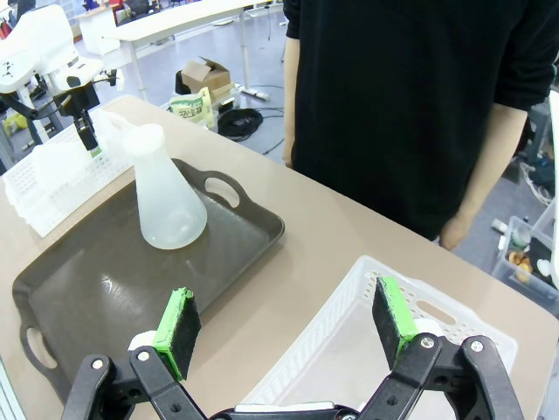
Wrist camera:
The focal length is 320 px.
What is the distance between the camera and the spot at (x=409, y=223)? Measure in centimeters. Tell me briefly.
The spot at (x=409, y=223) is at a depth of 54.0 centimeters.
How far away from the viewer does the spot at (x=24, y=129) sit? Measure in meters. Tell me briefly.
The estimated depth of the spot at (x=24, y=129) from the camera is 2.661 meters.
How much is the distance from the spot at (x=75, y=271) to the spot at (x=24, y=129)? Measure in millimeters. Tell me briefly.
The distance separating the spot at (x=75, y=271) and the spot at (x=24, y=129) is roughly 3572 millimeters.
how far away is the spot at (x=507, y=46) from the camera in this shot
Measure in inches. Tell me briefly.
The z-distance from the camera to the spot at (x=507, y=46) is 11.7 inches.
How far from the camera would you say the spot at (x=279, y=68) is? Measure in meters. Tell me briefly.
The spot at (x=279, y=68) lies at roughly 2.978 meters from the camera.
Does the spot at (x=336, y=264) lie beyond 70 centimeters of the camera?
no
